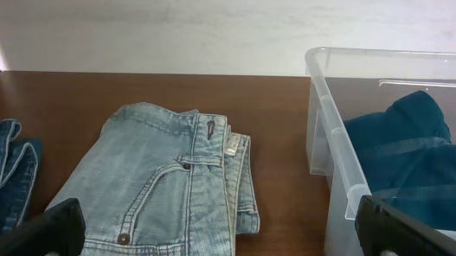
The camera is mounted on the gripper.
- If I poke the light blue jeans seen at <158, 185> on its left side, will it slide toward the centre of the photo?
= yes
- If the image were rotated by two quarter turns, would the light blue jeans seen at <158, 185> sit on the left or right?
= right
